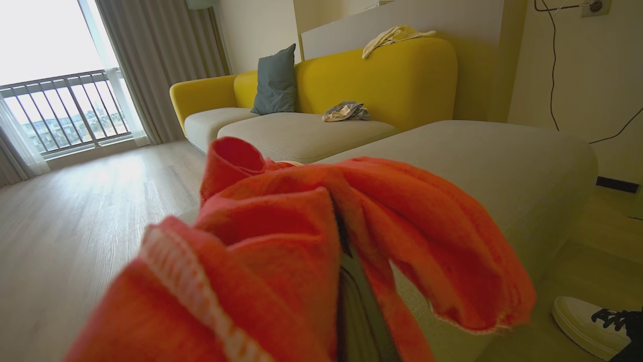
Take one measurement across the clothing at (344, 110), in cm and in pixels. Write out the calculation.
Actual size ≈ 19.5 cm
Endpoints: (326, 111), (367, 110)
Apparent size = sqrt((367 - 326)^2 + (111 - 110)^2) = 41 px
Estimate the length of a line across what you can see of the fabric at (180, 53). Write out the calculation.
Actual size ≈ 120.7 cm
Endpoints: (123, 75), (219, 39)
Apparent size = sqrt((219 - 123)^2 + (75 - 39)^2) = 103 px
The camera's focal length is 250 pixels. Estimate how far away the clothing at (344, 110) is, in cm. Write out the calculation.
Depth = focal length * actual size / apparent size = 250 * 19.5 / 41 = 118.9 cm
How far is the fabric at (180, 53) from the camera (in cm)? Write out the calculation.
Depth = focal length * actual size / apparent size = 250 * 120.7 / 103 = 293.0 cm
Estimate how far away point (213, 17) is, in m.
3.10
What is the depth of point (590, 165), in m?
0.52
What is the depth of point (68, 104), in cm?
261.9
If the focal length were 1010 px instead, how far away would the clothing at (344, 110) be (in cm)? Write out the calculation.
Depth = focal length * actual size / apparent size = 1010 * 19.5 / 41 = 480.4 cm
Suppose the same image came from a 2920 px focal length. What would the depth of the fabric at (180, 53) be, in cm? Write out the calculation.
Depth = focal length * actual size / apparent size = 2920 * 120.7 / 103 = 3421.8 cm
